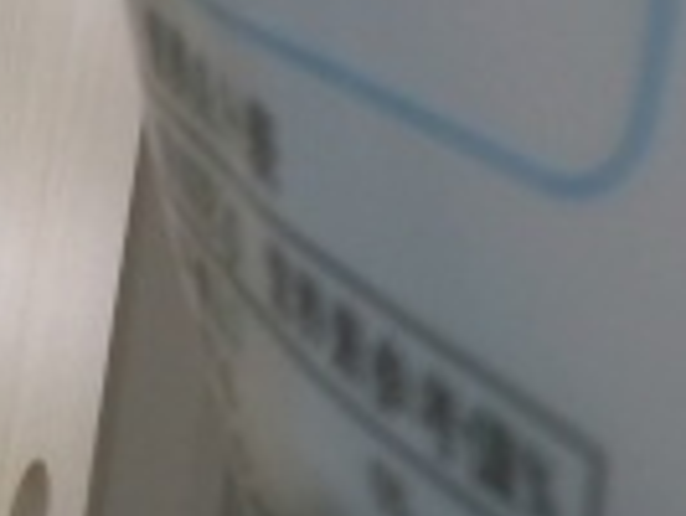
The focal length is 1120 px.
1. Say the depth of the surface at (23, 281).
Approximately 383 mm.
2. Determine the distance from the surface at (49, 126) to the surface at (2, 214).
Approximately 49 mm.
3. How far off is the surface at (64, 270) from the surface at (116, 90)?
Approximately 85 mm.
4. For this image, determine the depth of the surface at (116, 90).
Approximately 472 mm.
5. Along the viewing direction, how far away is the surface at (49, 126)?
Approximately 396 mm.
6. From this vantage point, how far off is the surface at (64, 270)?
Approximately 430 mm.
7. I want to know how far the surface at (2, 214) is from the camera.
Approximately 359 mm.
